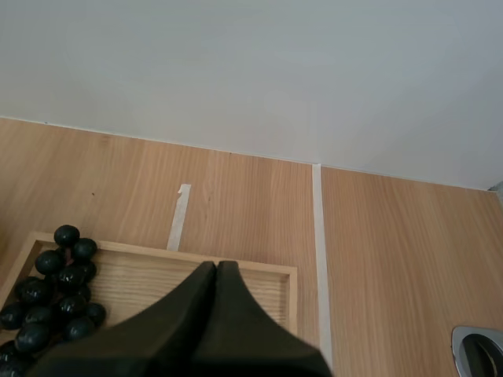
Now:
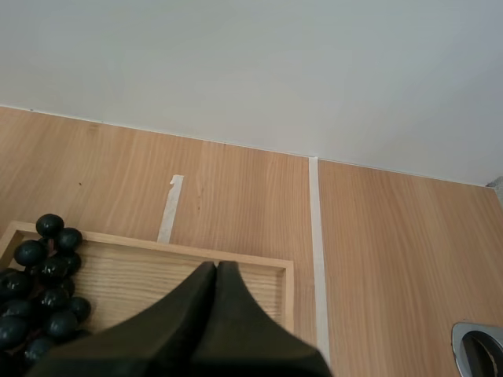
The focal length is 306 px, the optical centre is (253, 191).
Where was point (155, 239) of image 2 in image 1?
[164, 247]
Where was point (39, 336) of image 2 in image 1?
[60, 340]
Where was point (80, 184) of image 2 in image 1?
[93, 194]
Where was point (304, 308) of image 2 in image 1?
[308, 312]
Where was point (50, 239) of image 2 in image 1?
[67, 249]
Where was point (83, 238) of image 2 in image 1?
[98, 247]
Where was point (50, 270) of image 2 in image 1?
[68, 278]
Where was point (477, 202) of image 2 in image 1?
[479, 206]
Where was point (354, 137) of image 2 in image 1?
[355, 144]
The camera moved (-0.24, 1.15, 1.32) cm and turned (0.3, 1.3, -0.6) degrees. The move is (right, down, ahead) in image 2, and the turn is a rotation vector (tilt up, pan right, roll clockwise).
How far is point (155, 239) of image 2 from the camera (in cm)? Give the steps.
Same point in image 1: (164, 247)
Lens distortion: small
Corrected for the turn = (164, 247) rotated by (-0.3, -1.3, 0.6) degrees = (156, 248)
Disparity in y = 248 - 239 = 9 px, too small to triangulate
Estimated depth ≈ 31.0 cm
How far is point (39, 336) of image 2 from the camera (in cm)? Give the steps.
Same point in image 1: (60, 340)
Lens distortion: small
Corrected for the turn = (60, 340) rotated by (-0.3, -1.3, 0.6) degrees = (48, 342)
Disparity in x = 48 - 39 = 9 px, too small to triangulate
Estimated depth ≈ 20.8 cm
